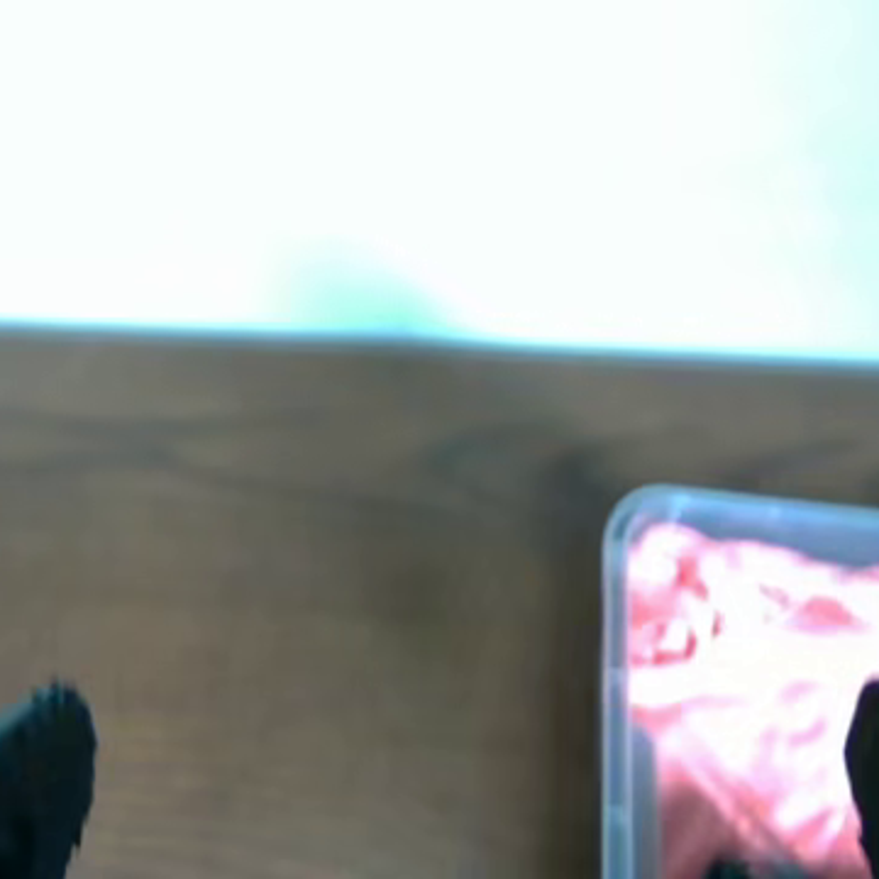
Do we move right or left to line up with the container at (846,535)?
A. left B. right
B. right
Tell me the distance from the viewpoint to the pink cloth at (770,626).
A. 9.5 cm B. 18.3 cm C. 35.1 cm D. 5.0 cm
C. 35.1 cm
How far ahead of the fingertips is the container, measured along the gripper's pointing direction?
A. 36.4 cm B. 22.8 cm C. 14.2 cm D. 58.3 cm
B. 22.8 cm
Left/right offset of the pink cloth with respect to the end effector?
A. right 14.2 cm B. left 14.2 cm
A. right 14.2 cm
